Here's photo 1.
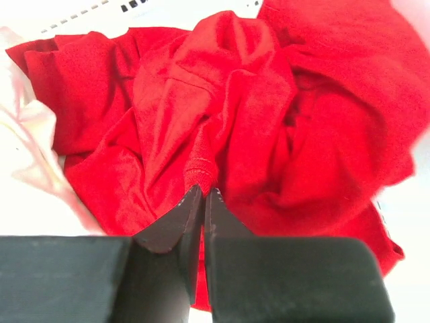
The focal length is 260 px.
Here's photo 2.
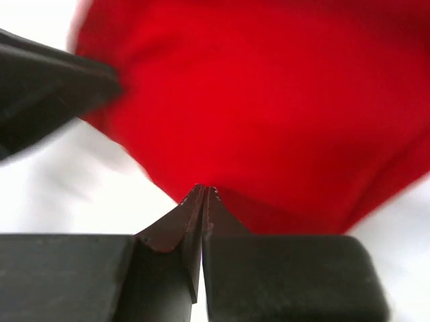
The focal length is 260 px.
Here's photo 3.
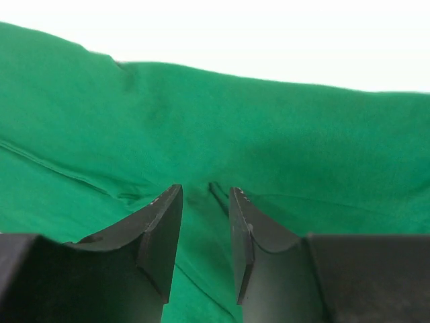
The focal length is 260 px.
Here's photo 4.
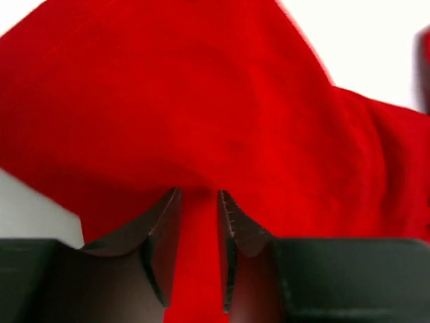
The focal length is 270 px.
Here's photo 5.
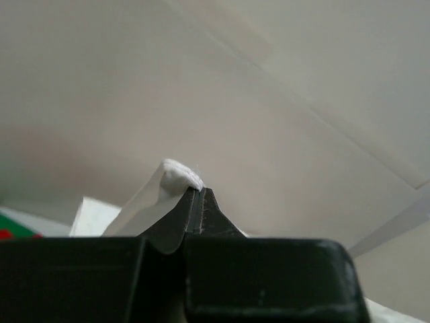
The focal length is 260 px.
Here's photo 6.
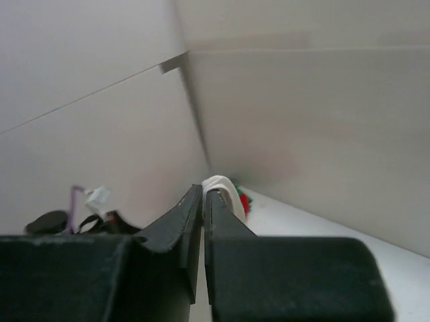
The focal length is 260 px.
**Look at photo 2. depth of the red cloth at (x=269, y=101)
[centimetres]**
16.7cm

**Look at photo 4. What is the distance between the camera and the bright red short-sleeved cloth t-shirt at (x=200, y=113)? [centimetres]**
15.0cm

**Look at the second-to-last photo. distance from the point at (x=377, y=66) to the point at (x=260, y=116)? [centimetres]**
23.2cm

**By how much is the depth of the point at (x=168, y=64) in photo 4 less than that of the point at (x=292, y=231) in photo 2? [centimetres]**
3.8cm

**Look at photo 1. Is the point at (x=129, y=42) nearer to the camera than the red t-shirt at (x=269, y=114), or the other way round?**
the red t-shirt at (x=269, y=114)

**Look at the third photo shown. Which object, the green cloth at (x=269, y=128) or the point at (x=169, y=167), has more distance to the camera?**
the point at (x=169, y=167)

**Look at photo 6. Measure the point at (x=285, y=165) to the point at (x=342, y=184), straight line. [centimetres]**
18.4cm

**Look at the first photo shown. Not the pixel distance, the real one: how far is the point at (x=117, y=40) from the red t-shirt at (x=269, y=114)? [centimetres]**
14.8cm

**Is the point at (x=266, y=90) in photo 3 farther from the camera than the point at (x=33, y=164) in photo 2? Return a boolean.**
false

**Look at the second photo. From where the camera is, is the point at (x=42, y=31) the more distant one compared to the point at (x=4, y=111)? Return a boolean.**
true

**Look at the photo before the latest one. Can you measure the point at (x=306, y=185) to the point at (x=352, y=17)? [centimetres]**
39.3cm

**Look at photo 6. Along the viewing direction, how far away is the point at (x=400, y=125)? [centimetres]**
56.3cm

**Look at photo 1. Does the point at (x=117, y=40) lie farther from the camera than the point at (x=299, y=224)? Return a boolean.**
true

